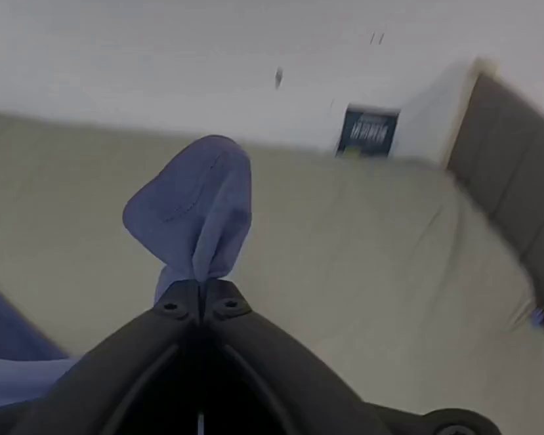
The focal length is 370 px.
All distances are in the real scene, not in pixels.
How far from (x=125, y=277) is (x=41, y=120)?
0.78 m

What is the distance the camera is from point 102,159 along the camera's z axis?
3.058 feet

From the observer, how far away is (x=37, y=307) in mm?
542

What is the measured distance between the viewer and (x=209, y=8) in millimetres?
910

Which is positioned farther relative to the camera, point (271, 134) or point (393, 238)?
point (271, 134)

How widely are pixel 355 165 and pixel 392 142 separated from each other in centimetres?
17.1

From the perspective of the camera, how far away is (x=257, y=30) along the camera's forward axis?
37.44 inches

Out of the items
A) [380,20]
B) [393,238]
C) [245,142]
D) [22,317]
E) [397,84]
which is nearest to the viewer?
[22,317]

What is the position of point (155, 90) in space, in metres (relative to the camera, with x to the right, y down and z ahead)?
(-0.358, -0.390, 1.064)

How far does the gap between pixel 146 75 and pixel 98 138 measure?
24.6 centimetres

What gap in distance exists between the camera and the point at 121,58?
99.6cm

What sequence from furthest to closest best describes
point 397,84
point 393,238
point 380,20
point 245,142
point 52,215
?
point 245,142, point 397,84, point 380,20, point 393,238, point 52,215

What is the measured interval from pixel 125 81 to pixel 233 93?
0.35 meters

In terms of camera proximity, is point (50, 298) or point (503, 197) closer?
point (50, 298)

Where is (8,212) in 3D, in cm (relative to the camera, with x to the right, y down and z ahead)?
(-57.4, 1.6, 68.8)

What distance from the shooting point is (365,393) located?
547 millimetres

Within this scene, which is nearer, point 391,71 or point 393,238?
point 393,238

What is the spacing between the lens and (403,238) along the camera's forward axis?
2.751 feet

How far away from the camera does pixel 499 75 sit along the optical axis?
985mm

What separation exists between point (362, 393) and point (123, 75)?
1055 mm

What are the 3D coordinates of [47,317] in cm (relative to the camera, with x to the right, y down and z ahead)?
(-35.7, 18.5, 53.5)

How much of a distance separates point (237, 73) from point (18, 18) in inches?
30.51

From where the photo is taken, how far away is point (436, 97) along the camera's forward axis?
1.07 meters
